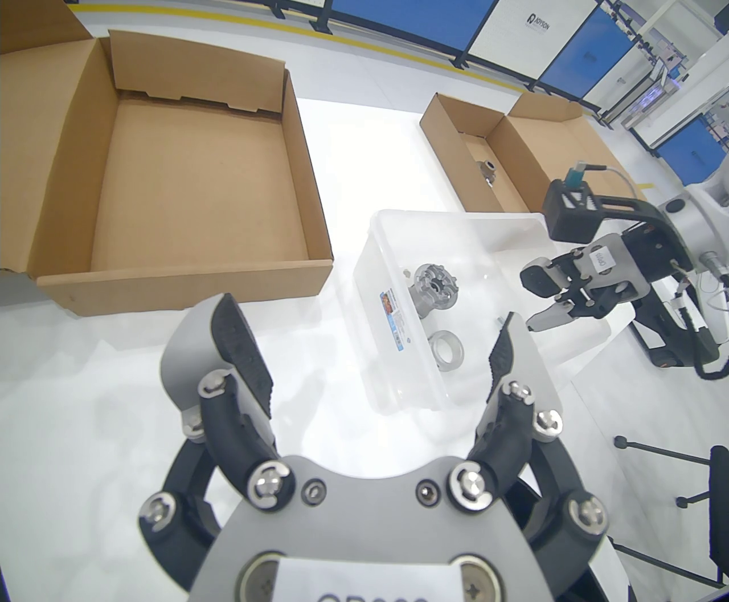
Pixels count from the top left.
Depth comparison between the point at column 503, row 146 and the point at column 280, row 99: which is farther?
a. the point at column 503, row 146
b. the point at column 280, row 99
a.
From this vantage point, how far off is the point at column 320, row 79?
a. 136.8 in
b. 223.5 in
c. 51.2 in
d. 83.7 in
c.
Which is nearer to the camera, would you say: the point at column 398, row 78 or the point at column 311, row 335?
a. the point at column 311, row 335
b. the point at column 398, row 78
a.
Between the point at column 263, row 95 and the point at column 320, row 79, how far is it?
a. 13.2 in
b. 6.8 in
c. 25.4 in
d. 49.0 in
d.
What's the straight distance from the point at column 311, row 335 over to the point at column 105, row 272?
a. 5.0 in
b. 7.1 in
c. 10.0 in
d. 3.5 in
b.
